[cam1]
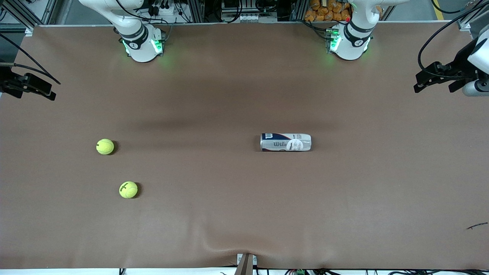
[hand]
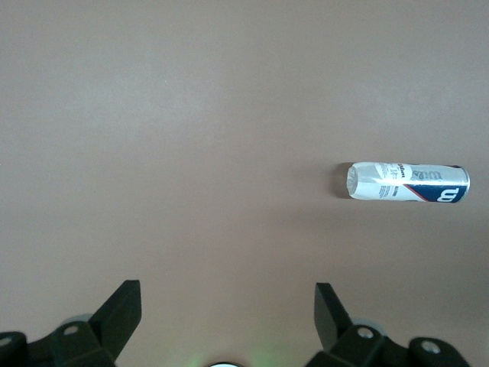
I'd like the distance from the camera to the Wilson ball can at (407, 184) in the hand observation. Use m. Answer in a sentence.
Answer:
The Wilson ball can at (407, 184) in the hand observation is at a depth of 0.552 m.
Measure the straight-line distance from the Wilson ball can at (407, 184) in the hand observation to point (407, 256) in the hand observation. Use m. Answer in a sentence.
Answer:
A string stretched from the Wilson ball can at (407, 184) in the hand observation to point (407, 256) in the hand observation would measure 0.204 m.
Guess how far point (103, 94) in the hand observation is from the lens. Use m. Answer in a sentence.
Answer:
Point (103, 94) in the hand observation is at a depth of 0.582 m.
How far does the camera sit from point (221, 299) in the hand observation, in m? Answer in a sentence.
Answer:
The distance between the camera and point (221, 299) in the hand observation comes out to 0.667 m.
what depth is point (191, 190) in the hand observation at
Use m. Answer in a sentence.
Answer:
The distance between the lens and point (191, 190) in the hand observation is 0.621 m.
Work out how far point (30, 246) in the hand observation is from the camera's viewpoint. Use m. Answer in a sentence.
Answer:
The z-distance from the camera to point (30, 246) in the hand observation is 0.635 m.
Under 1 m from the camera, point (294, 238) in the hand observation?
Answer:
yes
